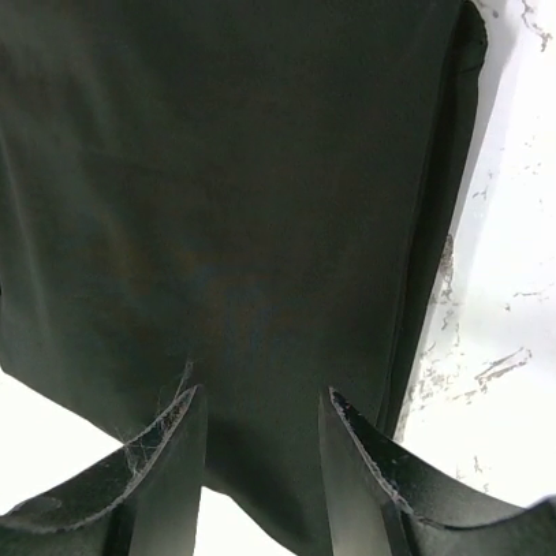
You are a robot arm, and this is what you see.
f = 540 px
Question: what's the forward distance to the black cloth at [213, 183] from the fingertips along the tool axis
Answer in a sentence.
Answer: The approach-axis offset between the TCP and the black cloth at [213, 183] is 87 mm.

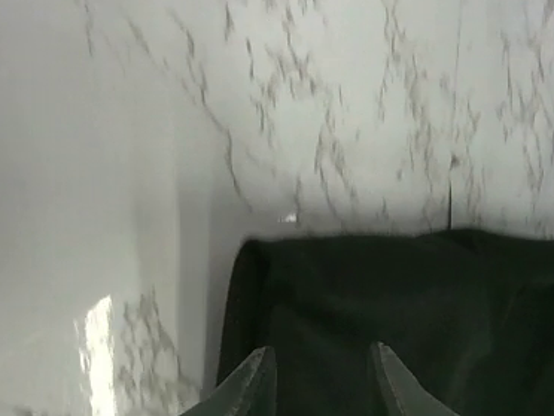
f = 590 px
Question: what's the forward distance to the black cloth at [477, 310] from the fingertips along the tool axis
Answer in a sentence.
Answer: The approach-axis offset between the TCP and the black cloth at [477, 310] is 82 mm.

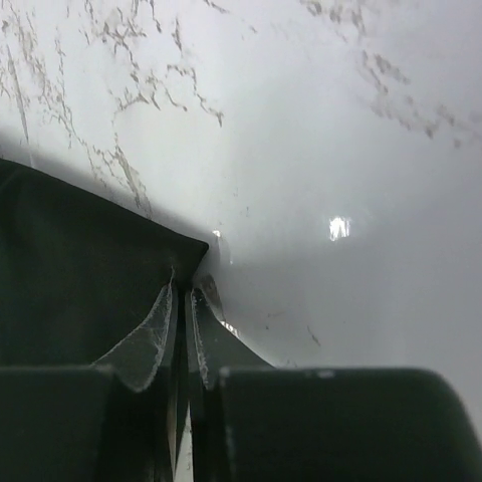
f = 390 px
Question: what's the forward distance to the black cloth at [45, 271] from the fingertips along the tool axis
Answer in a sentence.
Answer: The approach-axis offset between the TCP and the black cloth at [45, 271] is 38 mm.

